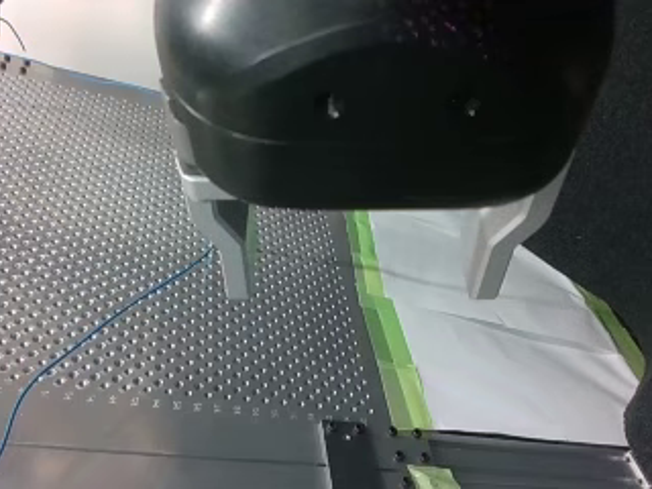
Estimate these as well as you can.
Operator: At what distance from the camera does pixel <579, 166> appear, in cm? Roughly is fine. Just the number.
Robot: 103
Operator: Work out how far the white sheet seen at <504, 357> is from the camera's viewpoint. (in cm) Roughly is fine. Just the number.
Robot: 84
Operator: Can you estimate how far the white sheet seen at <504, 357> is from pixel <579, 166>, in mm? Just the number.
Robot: 378
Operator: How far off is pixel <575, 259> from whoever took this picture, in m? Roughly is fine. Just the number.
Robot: 1.06
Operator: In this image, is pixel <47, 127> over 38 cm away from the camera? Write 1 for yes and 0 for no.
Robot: 1
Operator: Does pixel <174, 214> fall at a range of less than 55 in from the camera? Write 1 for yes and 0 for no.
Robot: 1
